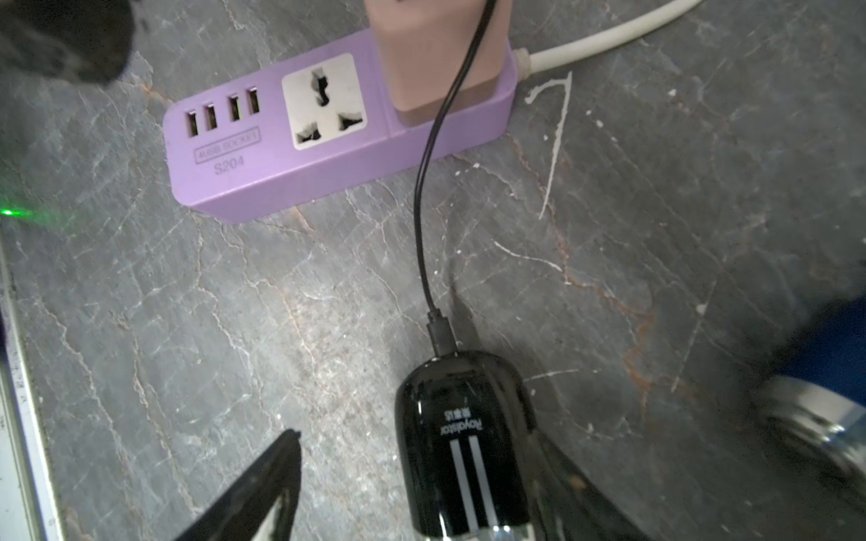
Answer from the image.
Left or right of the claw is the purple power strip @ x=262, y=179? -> left
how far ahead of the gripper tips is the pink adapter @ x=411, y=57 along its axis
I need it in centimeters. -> 4.7
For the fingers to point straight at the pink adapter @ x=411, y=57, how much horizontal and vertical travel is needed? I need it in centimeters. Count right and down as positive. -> [-0.3, -10.1]
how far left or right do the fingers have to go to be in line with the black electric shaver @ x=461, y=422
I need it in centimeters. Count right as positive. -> +1.5
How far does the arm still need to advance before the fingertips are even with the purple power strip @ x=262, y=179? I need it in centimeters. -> 7.2
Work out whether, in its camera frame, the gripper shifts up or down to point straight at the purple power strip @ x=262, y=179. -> up
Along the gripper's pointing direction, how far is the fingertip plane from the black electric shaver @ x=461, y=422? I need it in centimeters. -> 1.3
